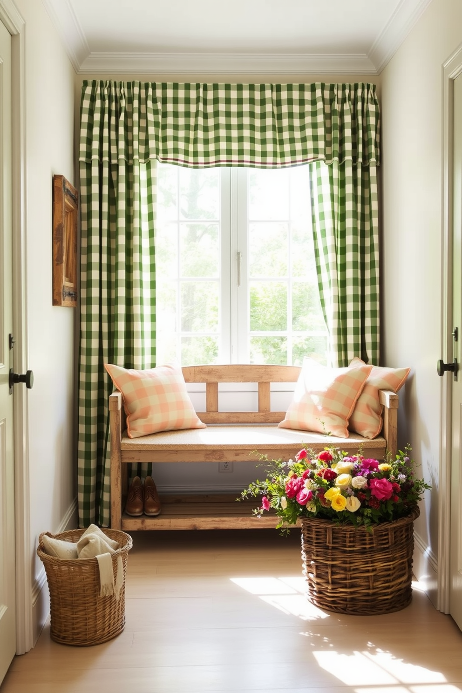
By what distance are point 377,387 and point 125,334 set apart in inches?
55.1

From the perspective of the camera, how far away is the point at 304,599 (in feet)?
8.67

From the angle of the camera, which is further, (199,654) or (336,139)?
(336,139)

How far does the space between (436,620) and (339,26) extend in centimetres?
280

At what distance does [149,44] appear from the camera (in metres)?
3.36

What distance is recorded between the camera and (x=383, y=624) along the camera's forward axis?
2.42 meters

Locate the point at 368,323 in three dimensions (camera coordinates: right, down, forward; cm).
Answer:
(78, -13, 354)

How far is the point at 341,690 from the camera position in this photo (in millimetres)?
2014

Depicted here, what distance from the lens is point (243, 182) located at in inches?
146

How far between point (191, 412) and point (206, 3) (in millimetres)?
2007

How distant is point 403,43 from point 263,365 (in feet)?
5.98

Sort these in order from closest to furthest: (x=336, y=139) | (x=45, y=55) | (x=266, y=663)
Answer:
1. (x=266, y=663)
2. (x=45, y=55)
3. (x=336, y=139)

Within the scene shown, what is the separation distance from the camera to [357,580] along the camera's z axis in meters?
2.49

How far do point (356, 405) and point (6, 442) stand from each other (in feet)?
5.81

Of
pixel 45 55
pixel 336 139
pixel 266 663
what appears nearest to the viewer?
pixel 266 663

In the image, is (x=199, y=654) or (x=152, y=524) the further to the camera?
(x=152, y=524)

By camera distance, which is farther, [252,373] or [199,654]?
[252,373]

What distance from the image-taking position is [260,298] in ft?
12.3

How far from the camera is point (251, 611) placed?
254 centimetres

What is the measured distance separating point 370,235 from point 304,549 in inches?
71.0

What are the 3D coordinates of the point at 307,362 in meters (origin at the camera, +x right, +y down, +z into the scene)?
(0.42, 0.09, 3.49)

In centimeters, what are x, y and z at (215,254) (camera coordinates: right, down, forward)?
(-9, -55, 373)

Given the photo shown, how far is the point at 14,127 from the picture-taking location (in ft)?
7.12
